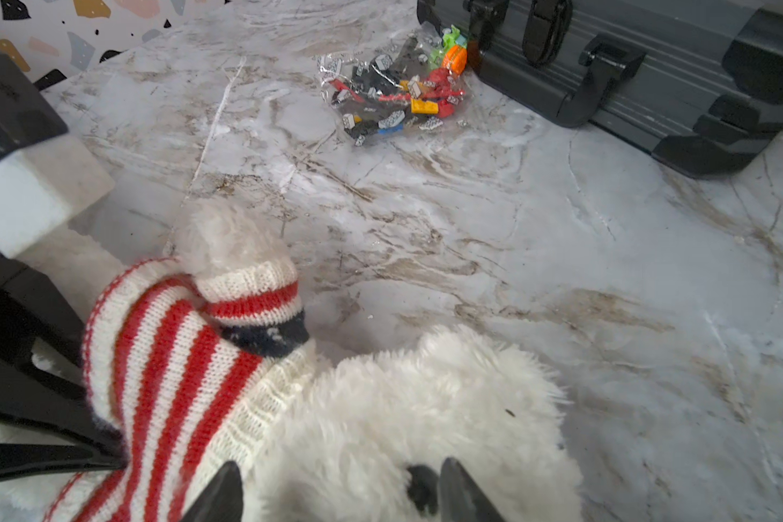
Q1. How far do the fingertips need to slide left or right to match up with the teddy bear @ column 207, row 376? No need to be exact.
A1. Left by 5 centimetres.

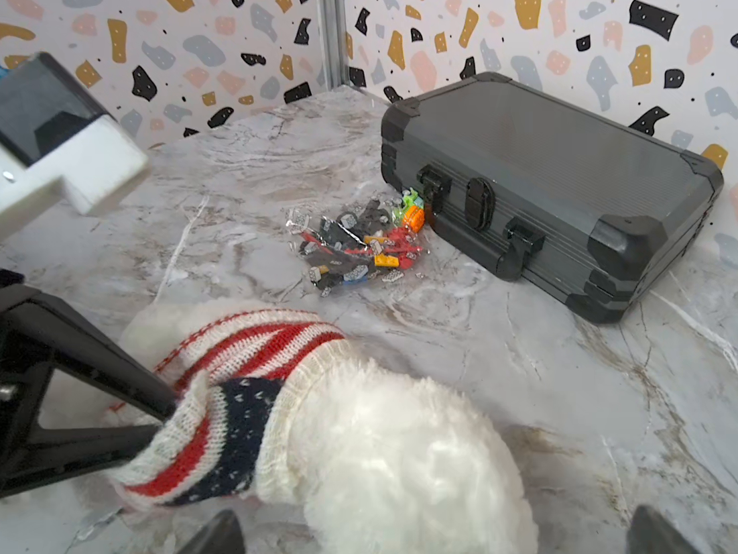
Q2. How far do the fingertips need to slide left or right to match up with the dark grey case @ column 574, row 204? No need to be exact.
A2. Right by 13 centimetres.

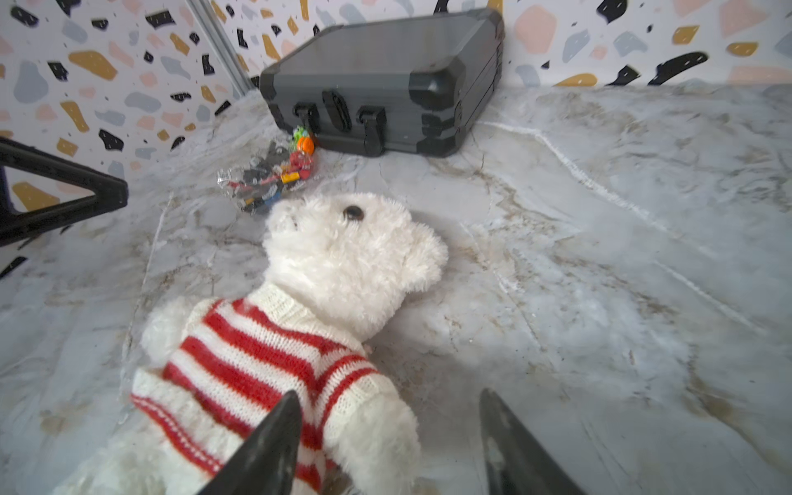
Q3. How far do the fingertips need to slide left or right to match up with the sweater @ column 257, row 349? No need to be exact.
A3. Left by 7 centimetres.

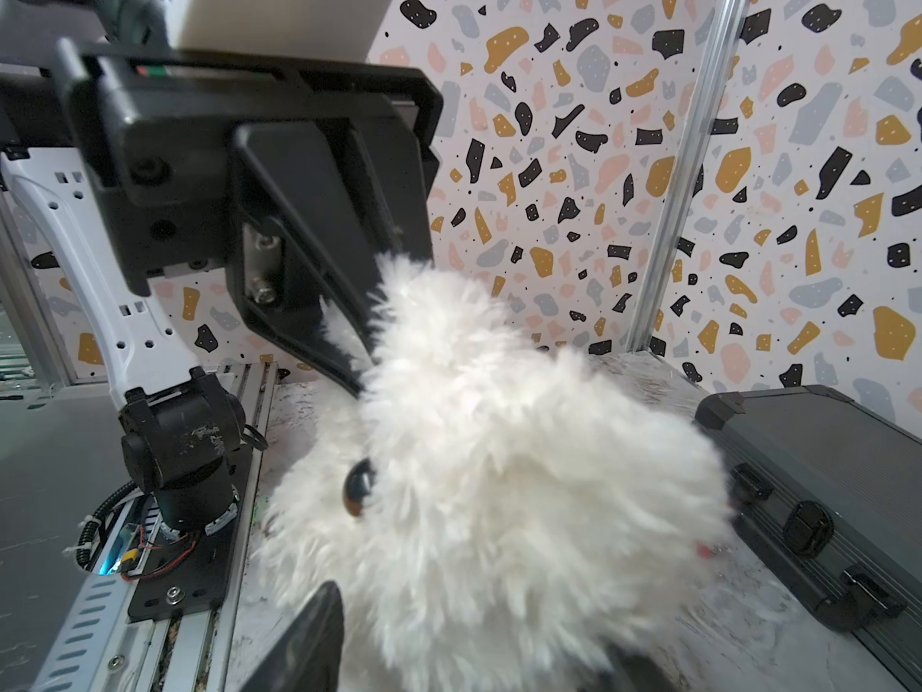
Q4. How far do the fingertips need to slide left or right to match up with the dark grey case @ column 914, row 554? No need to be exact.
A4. Right by 36 centimetres.

